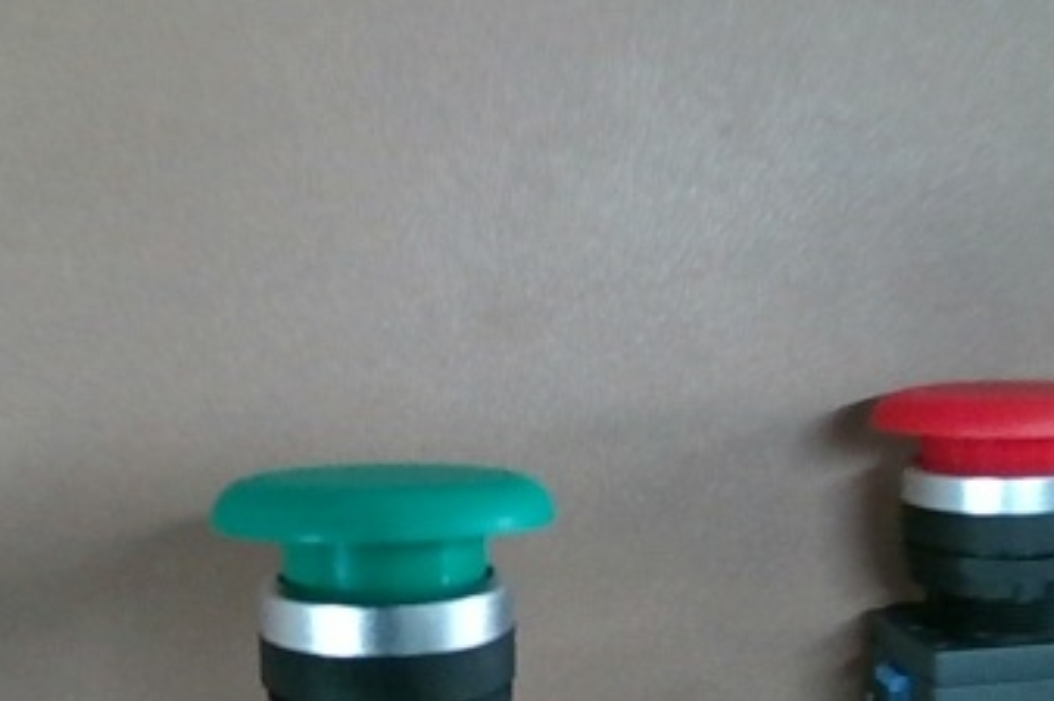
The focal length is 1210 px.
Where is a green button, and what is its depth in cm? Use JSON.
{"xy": [372, 534], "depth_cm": 12.6}
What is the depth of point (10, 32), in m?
0.187
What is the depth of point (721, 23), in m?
0.192
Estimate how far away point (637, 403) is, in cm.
19.9
